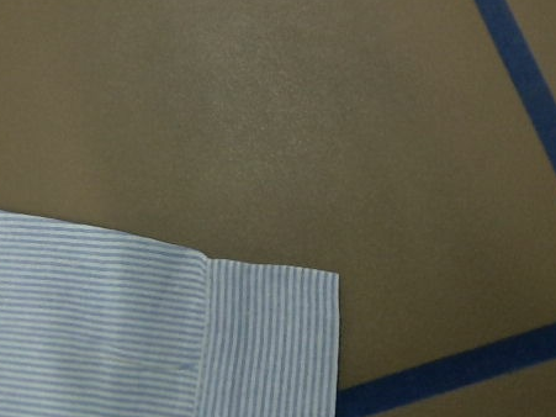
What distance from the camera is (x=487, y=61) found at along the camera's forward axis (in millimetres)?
201

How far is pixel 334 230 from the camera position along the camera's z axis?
19.3 cm

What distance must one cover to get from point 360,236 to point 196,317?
62mm

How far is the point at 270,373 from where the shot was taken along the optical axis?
0.183 meters

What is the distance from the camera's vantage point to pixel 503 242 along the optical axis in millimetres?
185

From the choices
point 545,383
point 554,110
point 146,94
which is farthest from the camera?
point 146,94

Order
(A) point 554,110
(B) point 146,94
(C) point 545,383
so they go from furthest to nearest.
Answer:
(B) point 146,94 > (A) point 554,110 > (C) point 545,383

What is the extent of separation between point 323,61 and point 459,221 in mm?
75

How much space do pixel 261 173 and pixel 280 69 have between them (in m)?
0.040

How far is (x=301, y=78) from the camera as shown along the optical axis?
0.683ft

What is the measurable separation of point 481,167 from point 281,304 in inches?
3.16

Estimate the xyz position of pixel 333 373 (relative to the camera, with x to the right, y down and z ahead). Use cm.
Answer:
(1.8, 5.2, 18.0)

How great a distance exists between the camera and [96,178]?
20.9cm

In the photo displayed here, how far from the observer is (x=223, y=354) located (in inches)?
7.34

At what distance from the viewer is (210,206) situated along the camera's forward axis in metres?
0.200

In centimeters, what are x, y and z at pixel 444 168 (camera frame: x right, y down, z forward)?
(5.6, -1.3, 19.3)

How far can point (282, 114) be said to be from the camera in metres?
0.206

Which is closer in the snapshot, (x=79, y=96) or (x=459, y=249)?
(x=459, y=249)

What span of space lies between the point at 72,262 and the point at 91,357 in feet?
0.114

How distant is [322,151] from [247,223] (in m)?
0.036

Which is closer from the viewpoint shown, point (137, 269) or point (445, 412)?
point (445, 412)

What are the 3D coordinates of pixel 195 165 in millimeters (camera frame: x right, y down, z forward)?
(-30, -15, 205)

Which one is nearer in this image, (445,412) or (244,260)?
(445,412)
